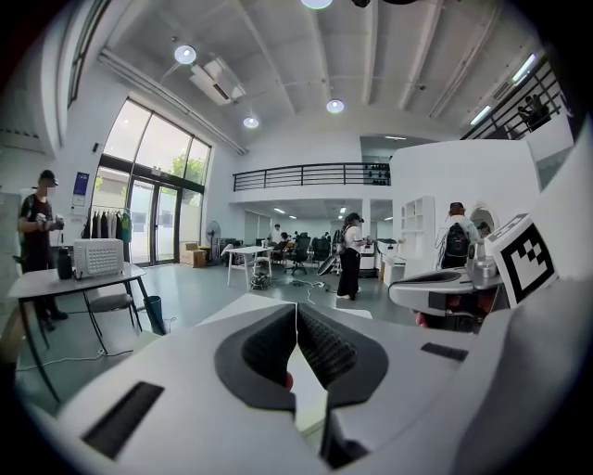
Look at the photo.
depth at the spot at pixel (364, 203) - 4.7 meters
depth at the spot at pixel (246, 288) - 2.9 meters
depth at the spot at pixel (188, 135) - 3.8 meters
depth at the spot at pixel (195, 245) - 4.3 meters
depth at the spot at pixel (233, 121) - 5.1 meters
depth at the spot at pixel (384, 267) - 3.4 meters
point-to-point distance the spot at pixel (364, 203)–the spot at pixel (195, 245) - 6.1 meters
